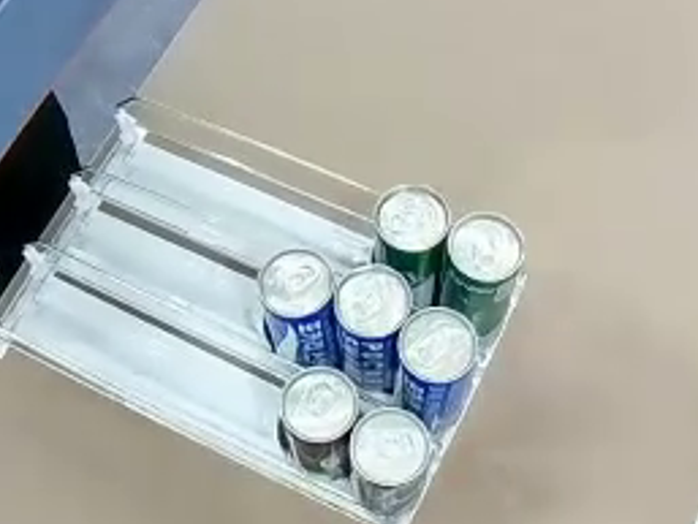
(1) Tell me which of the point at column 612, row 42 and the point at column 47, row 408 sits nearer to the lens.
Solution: The point at column 47, row 408
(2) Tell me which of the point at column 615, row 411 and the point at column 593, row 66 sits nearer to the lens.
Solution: The point at column 615, row 411
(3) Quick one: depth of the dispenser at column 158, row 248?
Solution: 31.9 inches
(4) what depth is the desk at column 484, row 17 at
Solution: 35.8 inches
